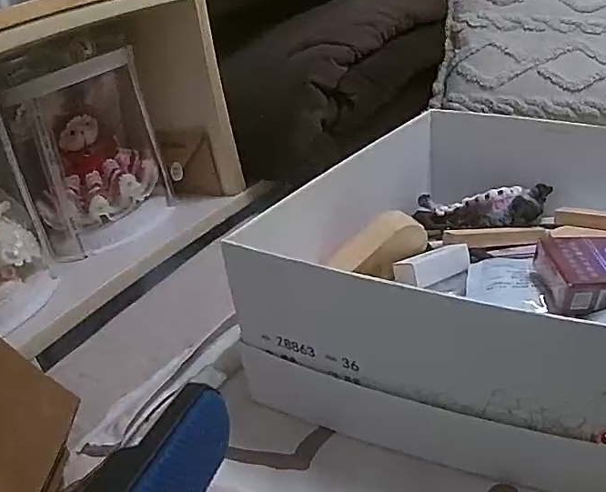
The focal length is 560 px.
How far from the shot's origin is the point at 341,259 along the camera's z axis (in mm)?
395

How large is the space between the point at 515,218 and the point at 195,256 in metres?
0.35

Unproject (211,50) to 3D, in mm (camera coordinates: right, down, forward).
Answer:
(-114, -221, 618)

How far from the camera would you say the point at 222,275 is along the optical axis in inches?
22.28

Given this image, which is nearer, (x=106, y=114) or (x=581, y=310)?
(x=581, y=310)

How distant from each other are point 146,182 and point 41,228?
154 mm

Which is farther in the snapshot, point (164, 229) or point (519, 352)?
point (164, 229)

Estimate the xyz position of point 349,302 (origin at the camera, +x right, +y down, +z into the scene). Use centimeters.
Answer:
(2.3, 2.8, 27.4)

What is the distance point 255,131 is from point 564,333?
1.706ft

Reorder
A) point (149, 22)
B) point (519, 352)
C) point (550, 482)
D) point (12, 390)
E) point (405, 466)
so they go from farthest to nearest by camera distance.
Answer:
point (149, 22)
point (12, 390)
point (405, 466)
point (550, 482)
point (519, 352)

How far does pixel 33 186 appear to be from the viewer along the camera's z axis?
0.60 meters

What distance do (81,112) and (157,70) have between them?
0.360 ft

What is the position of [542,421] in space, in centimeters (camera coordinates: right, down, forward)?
(11.0, 8.5, 23.8)

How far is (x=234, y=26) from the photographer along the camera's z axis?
0.85 m

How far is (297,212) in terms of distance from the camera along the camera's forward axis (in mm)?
369

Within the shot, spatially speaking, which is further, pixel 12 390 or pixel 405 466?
pixel 12 390

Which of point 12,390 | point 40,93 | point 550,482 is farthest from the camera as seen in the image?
point 40,93

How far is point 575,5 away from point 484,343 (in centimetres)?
76.4

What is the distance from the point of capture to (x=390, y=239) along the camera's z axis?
38.3cm

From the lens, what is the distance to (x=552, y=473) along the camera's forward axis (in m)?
0.25

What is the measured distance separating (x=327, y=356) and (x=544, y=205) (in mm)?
300

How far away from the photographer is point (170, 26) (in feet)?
2.03

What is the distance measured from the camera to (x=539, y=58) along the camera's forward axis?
782 millimetres
